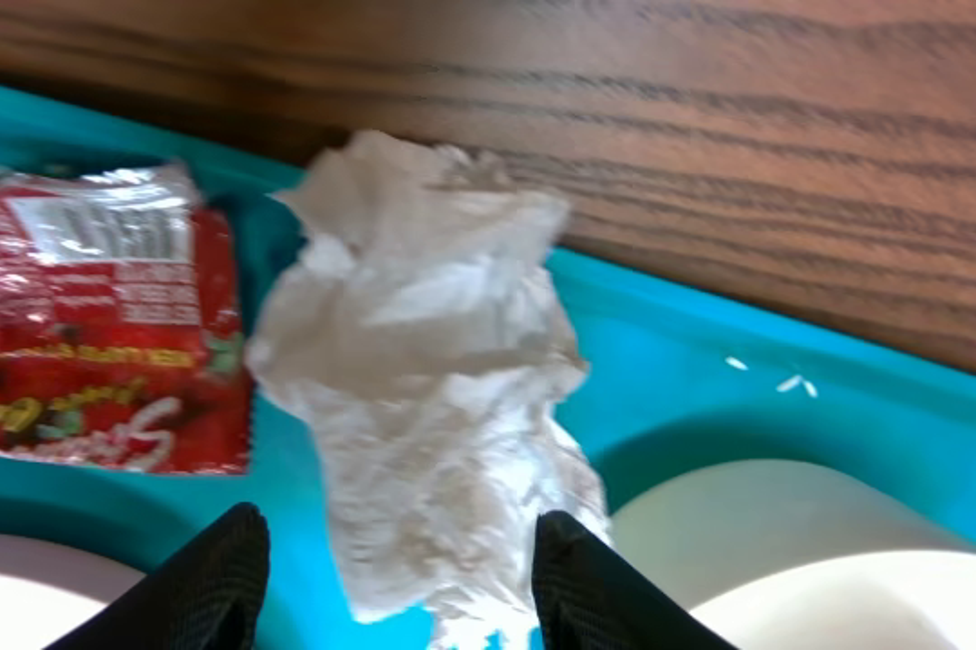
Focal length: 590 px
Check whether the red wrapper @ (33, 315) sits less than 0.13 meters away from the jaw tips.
Yes.
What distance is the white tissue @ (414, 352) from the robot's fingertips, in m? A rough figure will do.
0.03 meters.
